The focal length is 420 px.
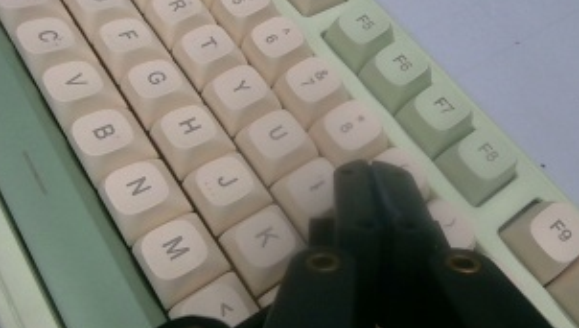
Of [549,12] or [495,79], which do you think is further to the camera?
[549,12]

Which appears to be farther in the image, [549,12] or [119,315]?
[549,12]

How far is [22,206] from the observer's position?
104mm

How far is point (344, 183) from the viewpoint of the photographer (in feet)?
0.302

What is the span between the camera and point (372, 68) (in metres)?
0.129

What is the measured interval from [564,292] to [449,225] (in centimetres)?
4.1

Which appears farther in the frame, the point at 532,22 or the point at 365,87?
the point at 532,22

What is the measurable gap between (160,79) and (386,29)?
7.0 centimetres

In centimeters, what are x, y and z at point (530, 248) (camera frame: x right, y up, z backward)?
(6.4, -2.2, -10.4)

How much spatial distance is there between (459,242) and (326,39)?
8.2 cm

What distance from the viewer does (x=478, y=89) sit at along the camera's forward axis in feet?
0.592

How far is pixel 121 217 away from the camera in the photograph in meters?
0.104

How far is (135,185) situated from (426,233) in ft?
0.234

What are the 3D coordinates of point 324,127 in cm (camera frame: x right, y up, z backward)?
(1.0, 1.0, -11.8)

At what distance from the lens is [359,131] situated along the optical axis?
11.7 centimetres

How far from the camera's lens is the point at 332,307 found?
0.061 meters

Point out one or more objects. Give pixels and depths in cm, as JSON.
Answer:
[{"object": "keyboard", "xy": [217, 119], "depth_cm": 12.5}]

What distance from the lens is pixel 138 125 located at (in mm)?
121
